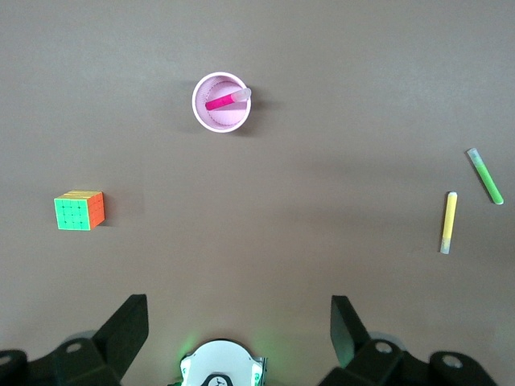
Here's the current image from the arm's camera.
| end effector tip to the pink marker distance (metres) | 0.37 |
